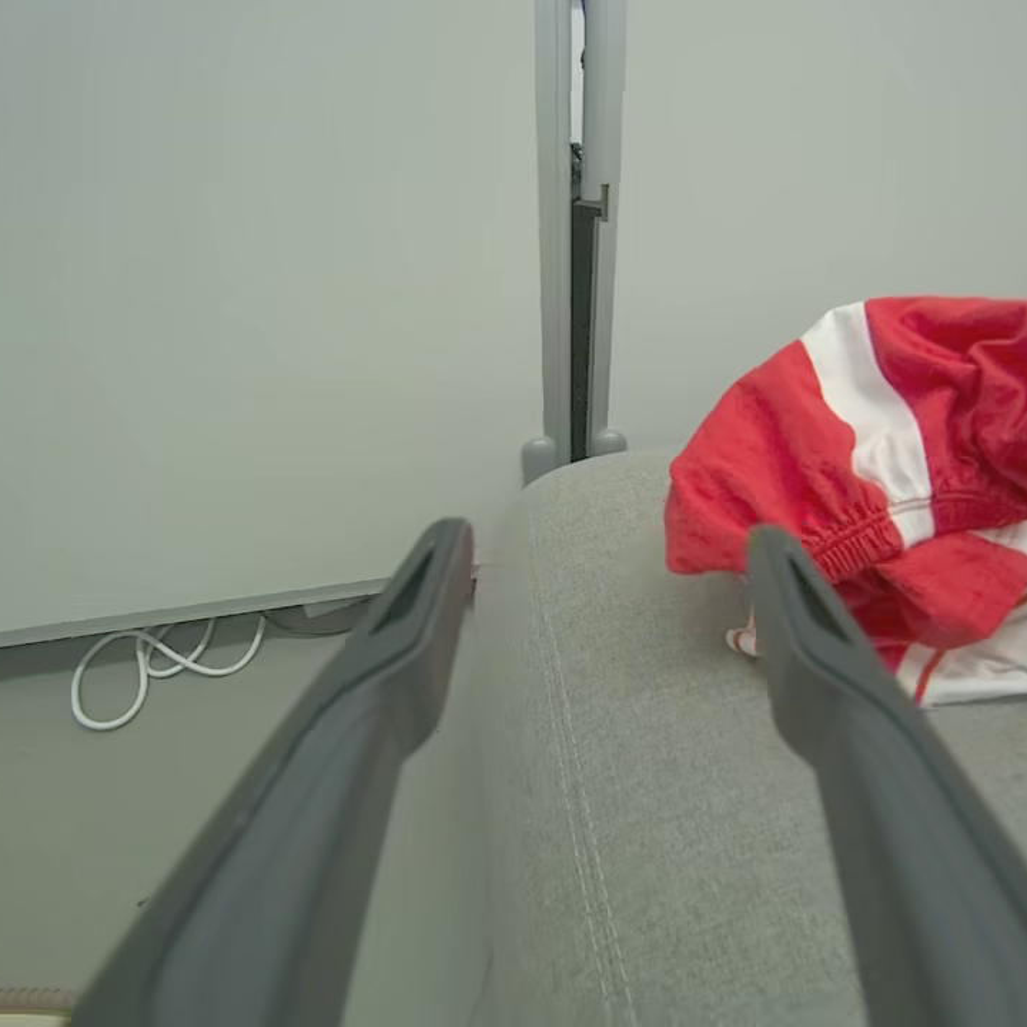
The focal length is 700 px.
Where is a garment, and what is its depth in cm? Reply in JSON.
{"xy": [900, 440], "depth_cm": 27.4}
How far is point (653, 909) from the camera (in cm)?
22.8
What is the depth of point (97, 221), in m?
0.556
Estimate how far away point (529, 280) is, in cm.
67.8
